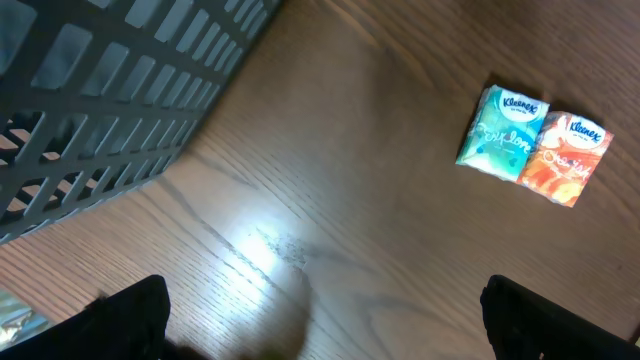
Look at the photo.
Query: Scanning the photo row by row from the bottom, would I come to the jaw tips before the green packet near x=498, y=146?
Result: Yes.
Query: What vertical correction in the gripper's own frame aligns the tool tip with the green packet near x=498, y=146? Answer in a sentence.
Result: The TCP, moving up or down in the tool frame to center on the green packet near x=498, y=146, needs to go 2.6 centimeters down.
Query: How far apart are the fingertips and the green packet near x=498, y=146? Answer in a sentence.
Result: The green packet near x=498, y=146 sits 25.2 centimeters from the gripper's fingertips.
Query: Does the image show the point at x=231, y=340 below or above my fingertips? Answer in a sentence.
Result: In the image, the point at x=231, y=340 is below the fingertips.
